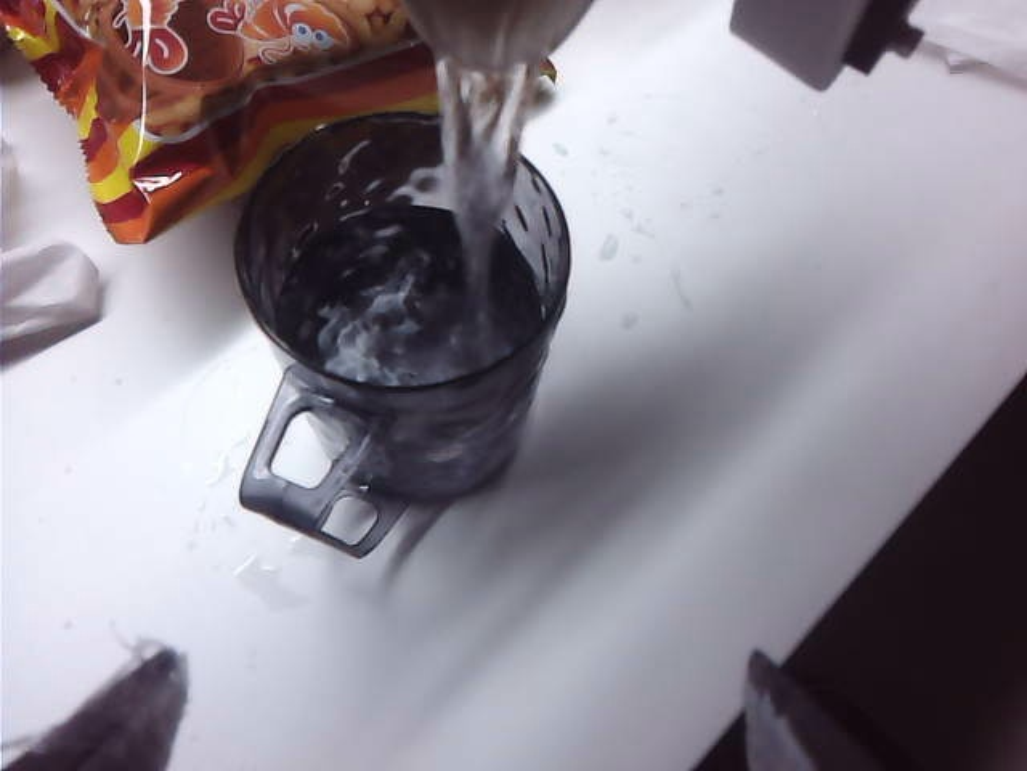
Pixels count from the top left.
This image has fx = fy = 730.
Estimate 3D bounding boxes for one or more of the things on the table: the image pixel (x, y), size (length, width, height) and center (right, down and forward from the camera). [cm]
dark transparent plastic mug: [392, 448]; [9.9, 7.4, 9.5]; [-3.2, 0.0, 20.5] cm

